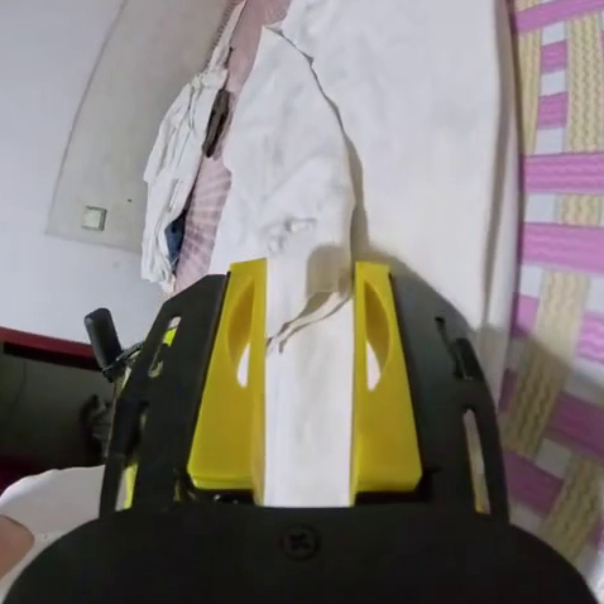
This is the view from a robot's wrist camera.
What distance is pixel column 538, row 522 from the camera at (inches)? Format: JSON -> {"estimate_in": 4.3}
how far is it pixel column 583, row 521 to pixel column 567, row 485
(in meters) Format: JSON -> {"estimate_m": 0.016}
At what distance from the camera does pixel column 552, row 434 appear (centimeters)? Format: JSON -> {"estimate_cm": 11.5}
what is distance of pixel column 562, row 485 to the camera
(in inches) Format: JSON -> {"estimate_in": 4.2}
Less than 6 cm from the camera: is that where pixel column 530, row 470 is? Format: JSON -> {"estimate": false}
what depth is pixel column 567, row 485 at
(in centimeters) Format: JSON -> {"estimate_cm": 10.4}
